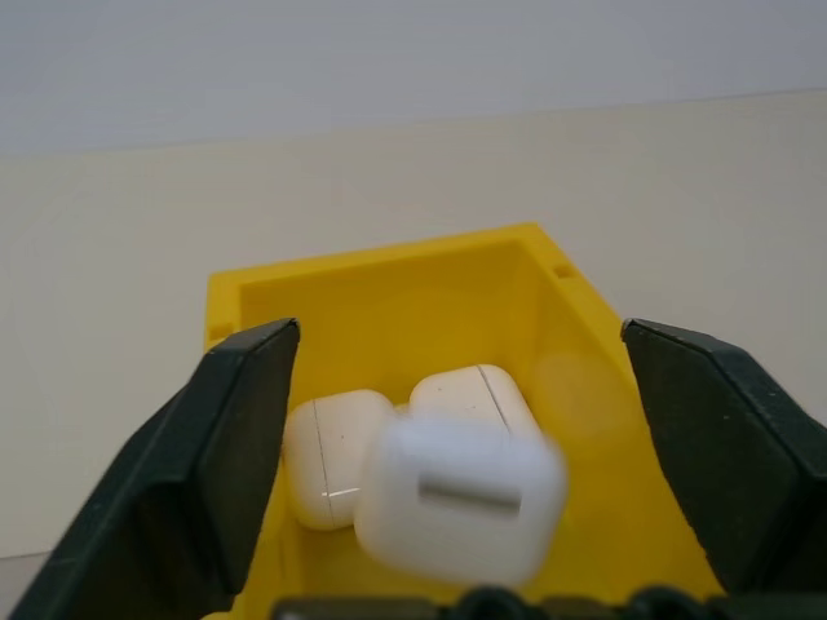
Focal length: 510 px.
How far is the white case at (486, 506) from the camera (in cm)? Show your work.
True size ≈ 5.5 cm
Edges: (363, 476), (556, 524)
Size in pixels = √((556 − 363)² + (524 − 476)²) = 199 px
Distance from the camera = focal length × true size ÷ size in pixels = 510 × 5.5 ÷ 199 = 14.1 cm
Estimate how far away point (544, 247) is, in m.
0.176
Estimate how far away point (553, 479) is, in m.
0.135
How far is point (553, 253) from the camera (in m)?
0.174
